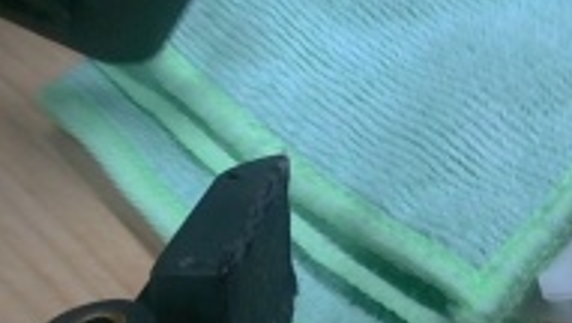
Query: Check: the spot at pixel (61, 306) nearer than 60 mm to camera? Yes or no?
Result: No.
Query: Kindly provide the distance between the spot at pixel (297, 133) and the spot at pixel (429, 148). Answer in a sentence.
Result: The distance of the spot at pixel (297, 133) from the spot at pixel (429, 148) is about 26 mm.
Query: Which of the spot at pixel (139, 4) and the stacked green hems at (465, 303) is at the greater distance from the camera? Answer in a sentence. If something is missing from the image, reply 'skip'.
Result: From the camera's viewpoint, the farther of the spot at pixel (139, 4) and the stacked green hems at (465, 303) is the spot at pixel (139, 4).
